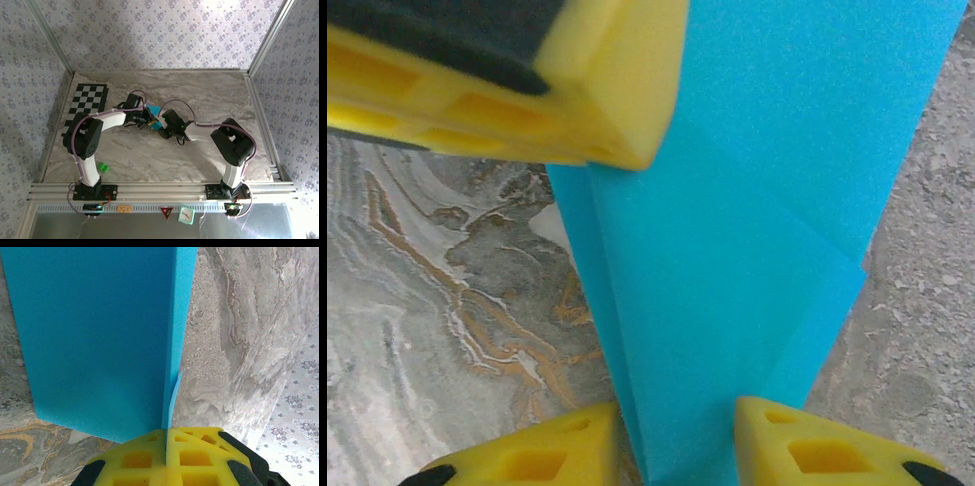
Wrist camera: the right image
the paper located at [738, 249] offset from gripper (L/R): 1.4 centimetres to the right
wrist-cam vertical offset from the tool axis to the paper located at [738, 249]: 3.2 centimetres up
forward end effector travel left to the paper located at [738, 249]: 2.2 centimetres
